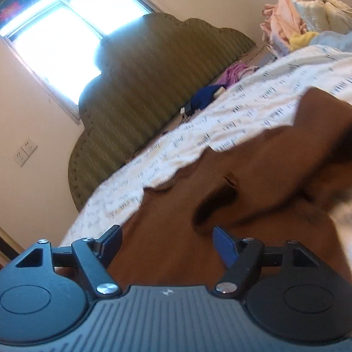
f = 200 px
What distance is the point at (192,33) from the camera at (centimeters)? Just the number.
134.7
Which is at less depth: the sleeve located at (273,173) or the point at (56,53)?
sleeve located at (273,173)
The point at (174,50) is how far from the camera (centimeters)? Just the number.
129.2
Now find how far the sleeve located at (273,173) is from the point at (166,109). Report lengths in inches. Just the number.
46.7
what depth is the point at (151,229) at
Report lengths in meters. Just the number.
0.309
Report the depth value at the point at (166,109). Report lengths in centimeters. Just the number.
128.7
